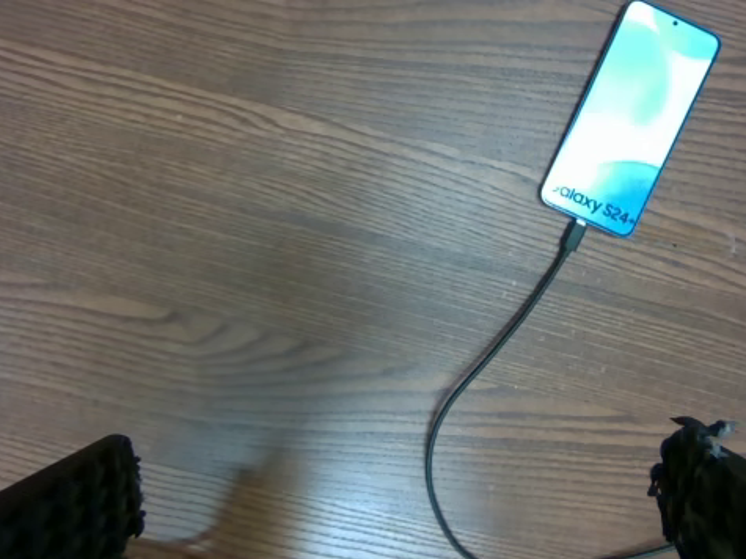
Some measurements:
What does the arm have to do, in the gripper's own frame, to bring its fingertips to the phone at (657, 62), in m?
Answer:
0.195 m right, then 0.056 m up, then 0.324 m forward
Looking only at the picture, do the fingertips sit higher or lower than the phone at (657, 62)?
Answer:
Lower
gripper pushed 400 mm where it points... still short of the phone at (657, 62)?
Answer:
No
